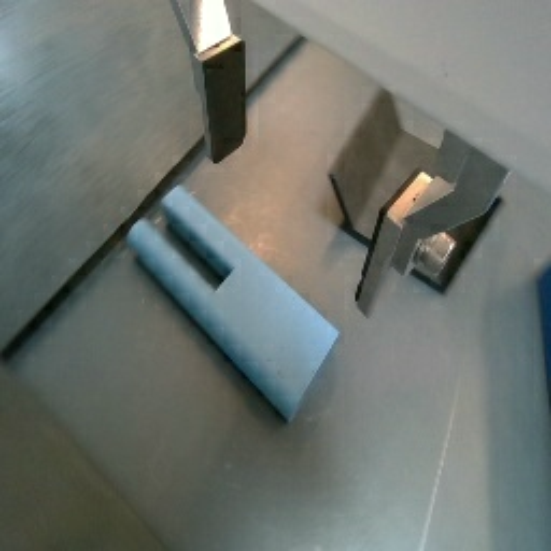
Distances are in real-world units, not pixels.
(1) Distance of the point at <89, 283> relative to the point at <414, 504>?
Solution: 238 mm.
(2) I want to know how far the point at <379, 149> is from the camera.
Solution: 298 mm.
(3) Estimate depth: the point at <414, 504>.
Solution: 189 mm.
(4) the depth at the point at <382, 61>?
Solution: 66 mm.
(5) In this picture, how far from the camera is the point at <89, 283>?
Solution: 242 mm.
